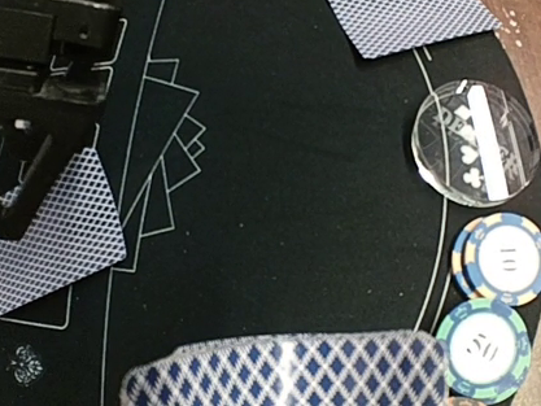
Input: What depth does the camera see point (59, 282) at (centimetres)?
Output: 19 centimetres.
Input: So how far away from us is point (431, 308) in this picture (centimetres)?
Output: 16 centimetres.
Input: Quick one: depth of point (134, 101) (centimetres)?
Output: 21 centimetres.
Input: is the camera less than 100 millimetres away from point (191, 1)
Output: No.
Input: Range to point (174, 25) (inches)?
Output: 9 inches.
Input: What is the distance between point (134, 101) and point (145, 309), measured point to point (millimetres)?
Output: 104 millimetres.
